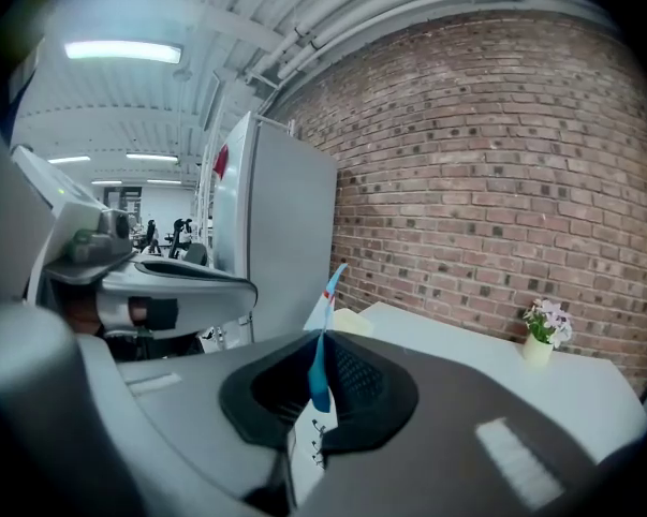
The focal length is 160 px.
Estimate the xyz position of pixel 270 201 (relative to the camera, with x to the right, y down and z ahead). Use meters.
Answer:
(-0.208, -0.225, 0.599)

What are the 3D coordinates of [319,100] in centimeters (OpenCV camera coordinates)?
(-3.5, -123.8, 95.2)

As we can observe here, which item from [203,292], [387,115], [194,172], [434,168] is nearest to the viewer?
[203,292]

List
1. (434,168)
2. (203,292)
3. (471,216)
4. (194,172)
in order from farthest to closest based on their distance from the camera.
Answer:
(194,172), (434,168), (471,216), (203,292)

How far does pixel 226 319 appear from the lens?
0.331 feet

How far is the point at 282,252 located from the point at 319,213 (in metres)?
0.278

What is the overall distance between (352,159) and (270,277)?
2.539 ft

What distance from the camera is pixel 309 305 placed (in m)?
0.881

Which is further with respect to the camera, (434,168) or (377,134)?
(377,134)

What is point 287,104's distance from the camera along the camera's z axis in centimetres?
126.2

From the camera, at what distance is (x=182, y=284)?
7.3 cm

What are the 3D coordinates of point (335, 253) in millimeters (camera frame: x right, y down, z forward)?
(73, -30, 991)

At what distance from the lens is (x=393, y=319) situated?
631 mm

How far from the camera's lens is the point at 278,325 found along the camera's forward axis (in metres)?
0.747

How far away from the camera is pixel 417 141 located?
569mm

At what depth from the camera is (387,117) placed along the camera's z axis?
2.094 ft

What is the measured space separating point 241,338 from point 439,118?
1284 mm

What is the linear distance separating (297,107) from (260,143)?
114.1cm

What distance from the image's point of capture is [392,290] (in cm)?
75.0

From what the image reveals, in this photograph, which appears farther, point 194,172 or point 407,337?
point 194,172

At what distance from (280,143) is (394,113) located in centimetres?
60.3

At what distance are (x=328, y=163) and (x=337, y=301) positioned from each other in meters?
0.818

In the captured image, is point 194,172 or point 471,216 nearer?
point 471,216
